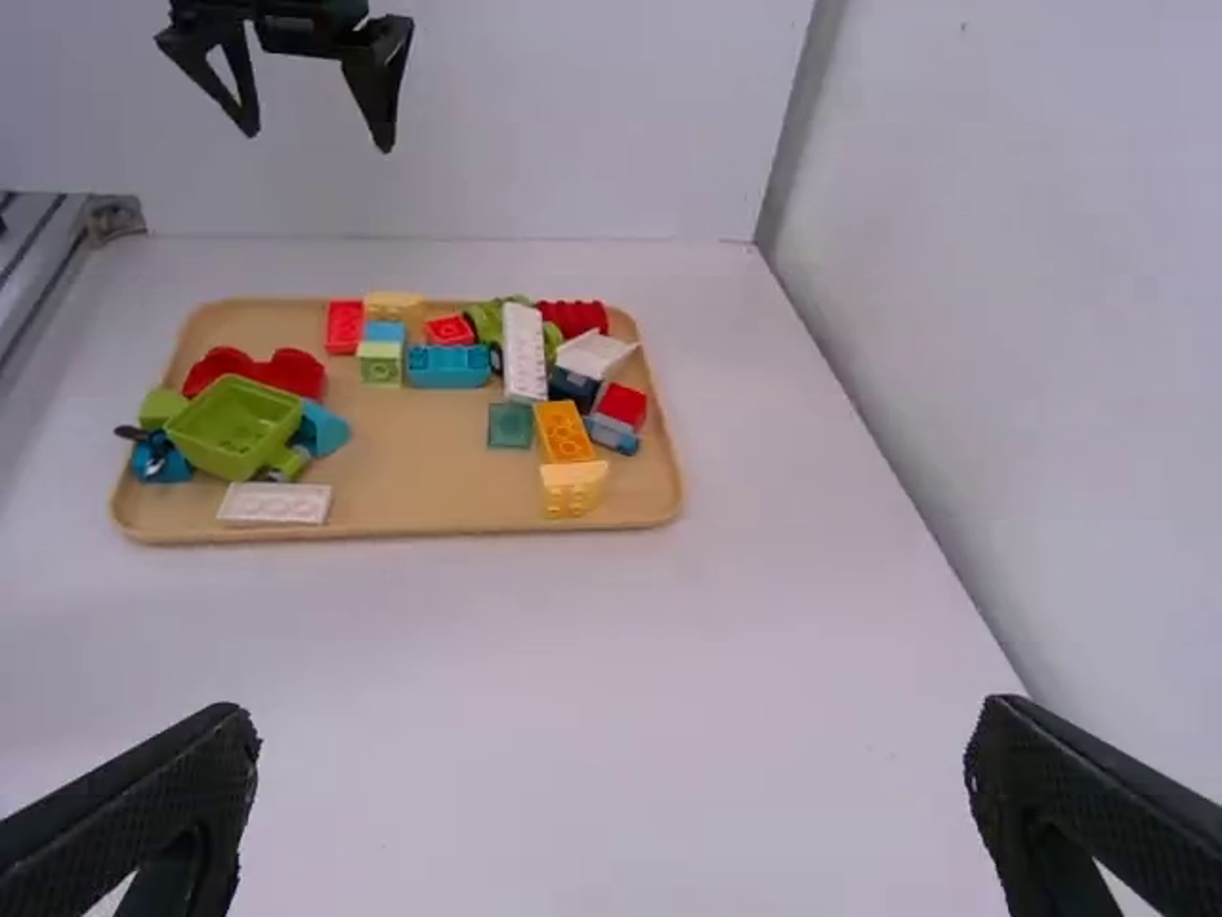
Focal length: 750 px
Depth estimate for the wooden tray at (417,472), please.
approx. 21.1 inches

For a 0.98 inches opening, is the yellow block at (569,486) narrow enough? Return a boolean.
false

